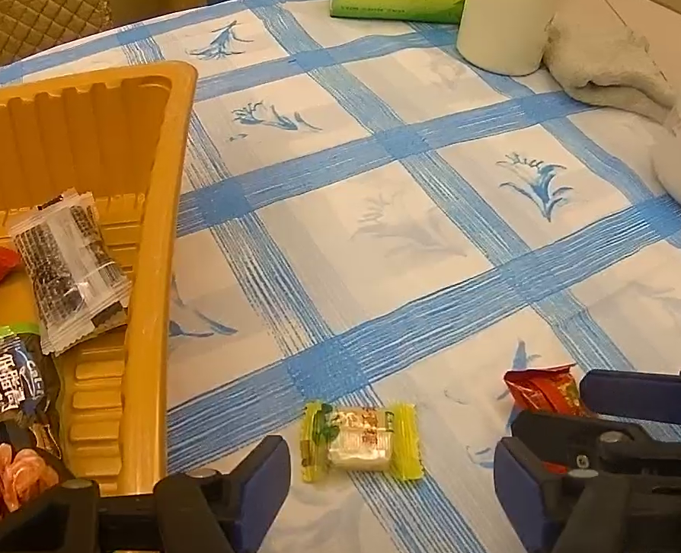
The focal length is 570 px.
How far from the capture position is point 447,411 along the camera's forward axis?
0.221 meters

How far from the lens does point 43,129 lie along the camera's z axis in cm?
26.4

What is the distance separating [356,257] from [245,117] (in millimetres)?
135

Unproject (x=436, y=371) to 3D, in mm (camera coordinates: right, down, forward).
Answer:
(40, 40, 233)

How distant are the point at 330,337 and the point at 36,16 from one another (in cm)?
95.7

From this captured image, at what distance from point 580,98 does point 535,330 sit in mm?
220

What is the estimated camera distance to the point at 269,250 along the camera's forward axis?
27.3 centimetres

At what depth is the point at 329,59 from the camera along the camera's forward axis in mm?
395

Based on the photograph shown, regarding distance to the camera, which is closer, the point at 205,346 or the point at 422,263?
the point at 205,346

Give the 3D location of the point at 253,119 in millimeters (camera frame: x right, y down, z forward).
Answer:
(-55, -98, 344)

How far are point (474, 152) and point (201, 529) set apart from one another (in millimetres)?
292

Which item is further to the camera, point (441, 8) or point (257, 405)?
point (441, 8)

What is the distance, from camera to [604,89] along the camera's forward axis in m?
0.373

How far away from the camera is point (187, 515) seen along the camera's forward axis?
0.288ft

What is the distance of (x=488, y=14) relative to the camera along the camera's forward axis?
0.370m

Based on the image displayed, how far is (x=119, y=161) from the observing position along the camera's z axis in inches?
11.07

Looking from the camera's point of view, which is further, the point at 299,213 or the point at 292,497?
the point at 299,213

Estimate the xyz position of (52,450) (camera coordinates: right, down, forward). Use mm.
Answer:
(-108, 62, 185)

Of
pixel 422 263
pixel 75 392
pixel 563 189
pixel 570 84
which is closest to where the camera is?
pixel 75 392

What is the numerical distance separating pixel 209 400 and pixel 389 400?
7.3cm

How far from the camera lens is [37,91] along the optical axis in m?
0.253

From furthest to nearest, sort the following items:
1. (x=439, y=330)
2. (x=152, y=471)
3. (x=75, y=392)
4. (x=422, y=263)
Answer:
(x=422, y=263)
(x=439, y=330)
(x=75, y=392)
(x=152, y=471)

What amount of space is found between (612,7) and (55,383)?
0.641m
